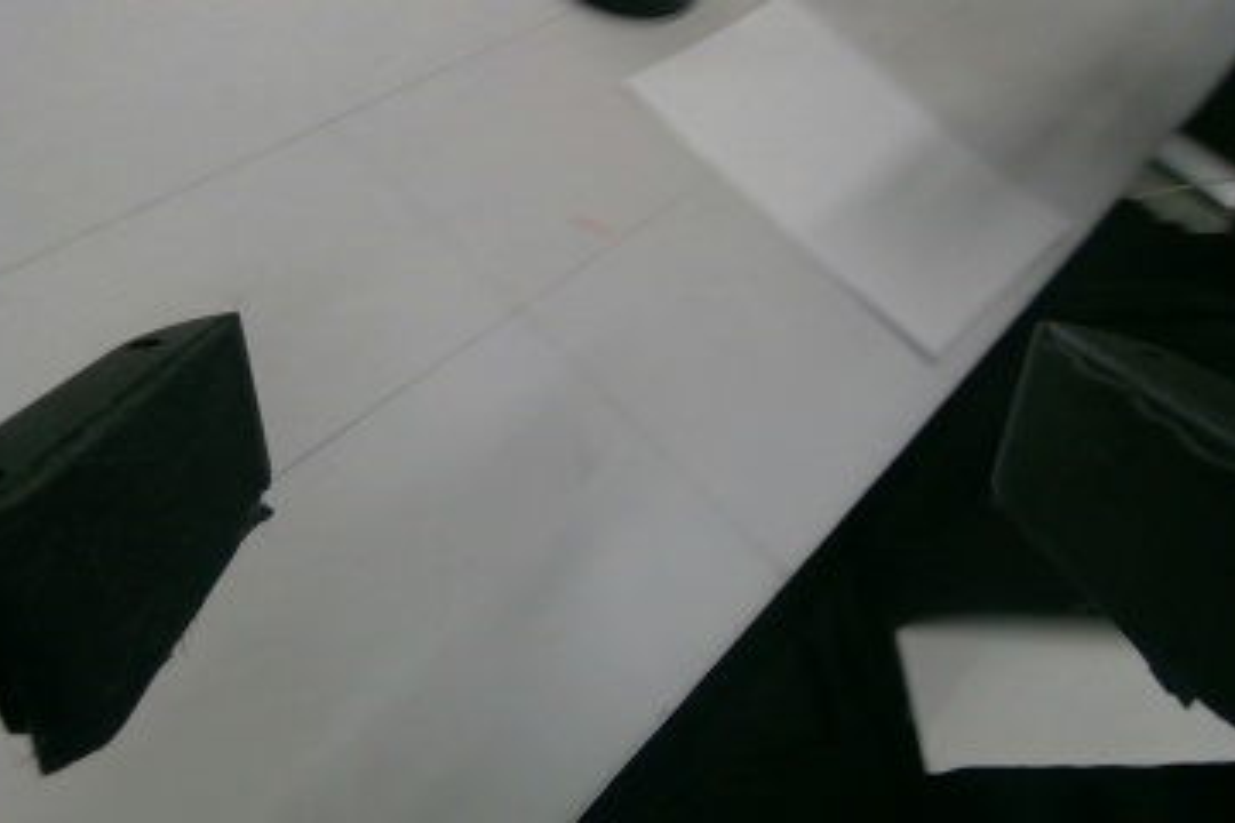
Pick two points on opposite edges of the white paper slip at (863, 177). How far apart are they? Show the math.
Real size ≈ 14.7 cm
Endpoints: (705, 43), (998, 291)
Size in pixels = √((998 - 705)² + (291 - 43)²) = 384 px
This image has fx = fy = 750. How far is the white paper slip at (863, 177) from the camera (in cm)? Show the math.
Distance = focal length × real size / size in pixels = 750 × 14.7 / 384 = 28.7 cm
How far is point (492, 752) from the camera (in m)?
0.166
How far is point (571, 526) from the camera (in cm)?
19.4
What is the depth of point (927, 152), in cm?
29.2
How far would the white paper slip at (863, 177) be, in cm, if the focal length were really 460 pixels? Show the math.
Distance = focal length × real size / size in pixels = 460 × 14.7 / 384 = 17.6 cm
